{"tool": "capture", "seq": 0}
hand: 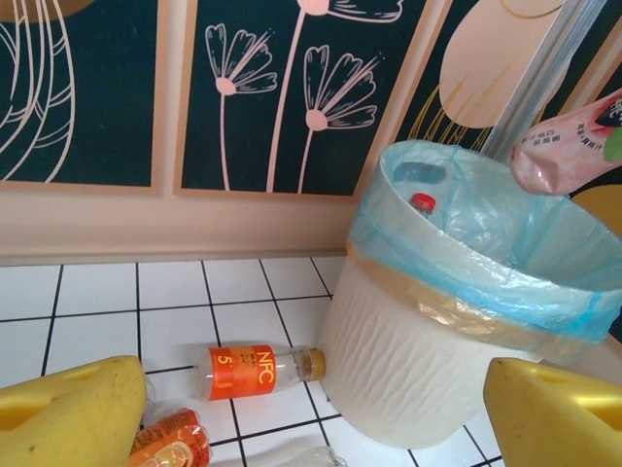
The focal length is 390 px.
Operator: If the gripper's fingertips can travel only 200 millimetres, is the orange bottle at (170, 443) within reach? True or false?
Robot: False.
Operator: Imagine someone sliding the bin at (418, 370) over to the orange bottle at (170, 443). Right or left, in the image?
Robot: Left.
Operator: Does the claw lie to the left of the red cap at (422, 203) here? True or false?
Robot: True.
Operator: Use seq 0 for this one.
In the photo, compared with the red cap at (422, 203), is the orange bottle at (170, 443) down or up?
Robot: Down.
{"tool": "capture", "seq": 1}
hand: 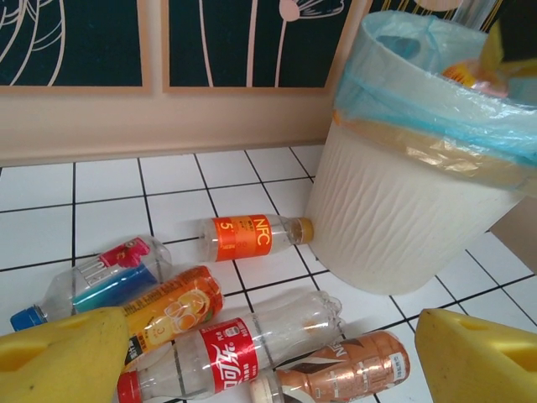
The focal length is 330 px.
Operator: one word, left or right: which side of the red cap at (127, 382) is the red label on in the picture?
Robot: Right.
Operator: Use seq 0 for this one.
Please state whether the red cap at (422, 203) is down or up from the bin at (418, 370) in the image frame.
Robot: Up.
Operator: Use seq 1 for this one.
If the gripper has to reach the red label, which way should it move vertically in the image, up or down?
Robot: Down.
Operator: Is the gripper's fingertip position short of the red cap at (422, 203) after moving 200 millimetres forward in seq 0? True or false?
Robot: True.
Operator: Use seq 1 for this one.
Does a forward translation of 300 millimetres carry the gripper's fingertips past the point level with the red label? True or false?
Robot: True.
